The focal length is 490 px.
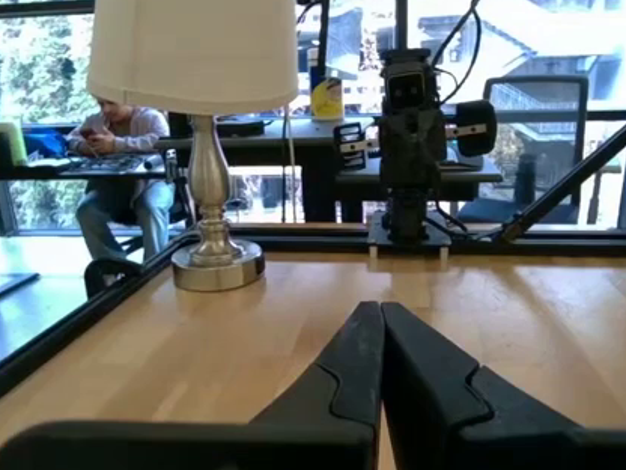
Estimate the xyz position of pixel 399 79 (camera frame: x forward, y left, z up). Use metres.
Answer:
(0.577, -0.103, 0.185)

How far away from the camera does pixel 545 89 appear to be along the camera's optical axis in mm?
2482

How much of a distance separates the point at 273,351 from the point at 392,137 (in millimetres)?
270

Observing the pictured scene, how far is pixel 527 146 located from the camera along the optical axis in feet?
8.385

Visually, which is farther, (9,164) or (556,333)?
(9,164)

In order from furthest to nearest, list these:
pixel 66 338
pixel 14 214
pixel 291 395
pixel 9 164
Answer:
pixel 14 214 > pixel 9 164 > pixel 66 338 > pixel 291 395

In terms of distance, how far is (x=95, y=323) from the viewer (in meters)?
0.565

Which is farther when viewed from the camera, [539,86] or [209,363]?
[539,86]

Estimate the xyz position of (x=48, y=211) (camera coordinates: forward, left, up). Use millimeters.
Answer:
(3783, 2030, 179)

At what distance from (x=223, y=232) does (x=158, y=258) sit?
4.81 inches

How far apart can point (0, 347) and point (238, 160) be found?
2.045 meters

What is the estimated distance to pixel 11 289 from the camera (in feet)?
10.153

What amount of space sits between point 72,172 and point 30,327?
102.2 centimetres

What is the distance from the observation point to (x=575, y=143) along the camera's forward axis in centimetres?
249.9

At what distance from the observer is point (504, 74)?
98.89 inches

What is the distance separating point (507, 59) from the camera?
268.2 cm

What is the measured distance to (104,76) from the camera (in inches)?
21.38

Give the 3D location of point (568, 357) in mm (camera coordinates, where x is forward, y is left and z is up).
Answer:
(454, -243, -117)

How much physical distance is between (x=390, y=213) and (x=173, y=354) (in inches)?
15.72

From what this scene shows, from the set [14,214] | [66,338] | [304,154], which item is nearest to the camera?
[66,338]

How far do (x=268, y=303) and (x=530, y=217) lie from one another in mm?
415

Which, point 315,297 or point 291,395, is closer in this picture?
point 291,395

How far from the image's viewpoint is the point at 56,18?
317.0 centimetres
